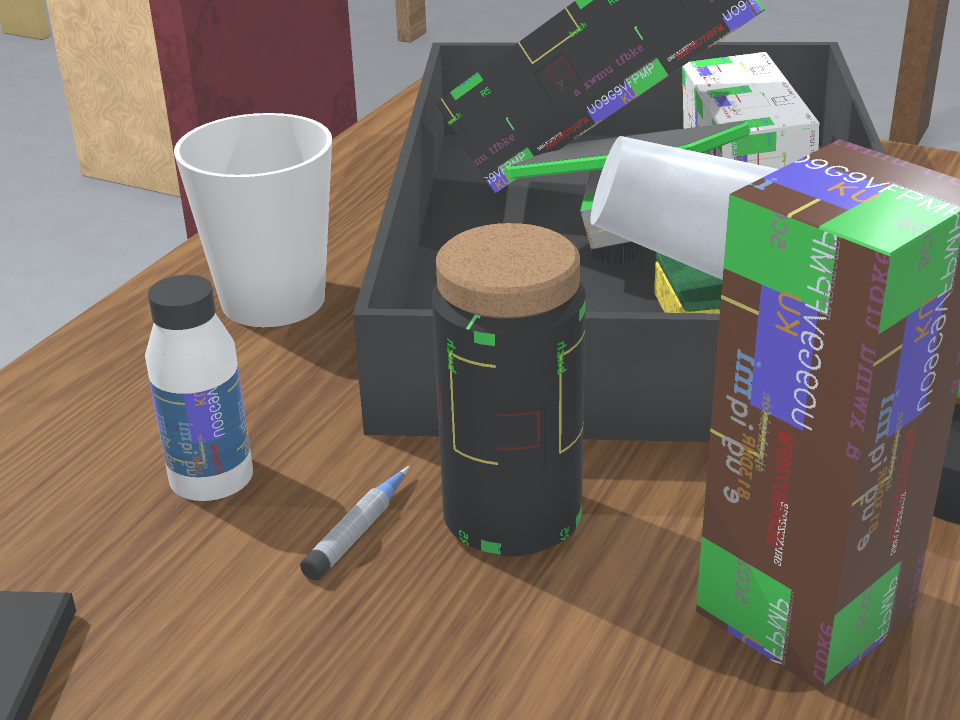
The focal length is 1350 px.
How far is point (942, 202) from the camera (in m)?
0.482
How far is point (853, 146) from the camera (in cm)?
52.4
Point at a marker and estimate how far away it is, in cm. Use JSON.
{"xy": [350, 528], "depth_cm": 64.4}
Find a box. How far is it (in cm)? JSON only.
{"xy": [830, 405], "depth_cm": 49.7}
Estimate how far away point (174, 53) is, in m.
1.967
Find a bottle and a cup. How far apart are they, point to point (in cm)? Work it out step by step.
Bottle: pixel (196, 391), depth ≈ 64.7 cm
Cup: pixel (261, 212), depth ≈ 77.0 cm
Gap in the image plane ≈ 10.0 cm
Depth gap = 77.0 - 64.7 = 12.3 cm
Total distance = sqrt(gap in the image plane^2 + depth gap^2) = sqrt(10.0^2 + 12.3^2) = 15.9 cm
